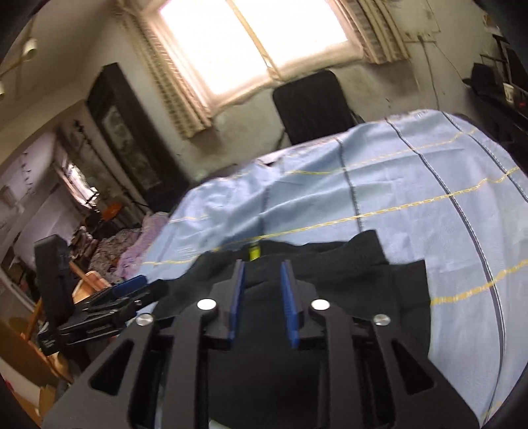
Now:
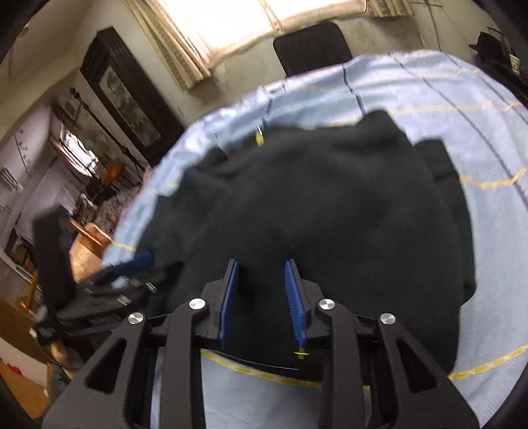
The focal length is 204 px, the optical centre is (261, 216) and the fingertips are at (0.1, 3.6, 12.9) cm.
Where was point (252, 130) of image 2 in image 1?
[249, 228]
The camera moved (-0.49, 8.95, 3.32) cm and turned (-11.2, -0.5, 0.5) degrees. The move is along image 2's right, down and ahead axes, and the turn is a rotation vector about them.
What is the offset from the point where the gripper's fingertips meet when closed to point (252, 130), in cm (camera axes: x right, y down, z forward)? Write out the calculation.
Same point in image 1: (249, 228)
Lens distortion: too large to triangulate
Estimated depth ≈ 28.8 cm
Right of the camera ≈ -1.3 cm
Down from the camera ≈ -13.0 cm
Offset = (right, down, depth) − fingertips = (-1.3, -13.0, 28.8) − (0.1, 3.6, 12.9) = (-1.4, -16.6, 15.9) cm
Would the fingertips close on that exact spot? no
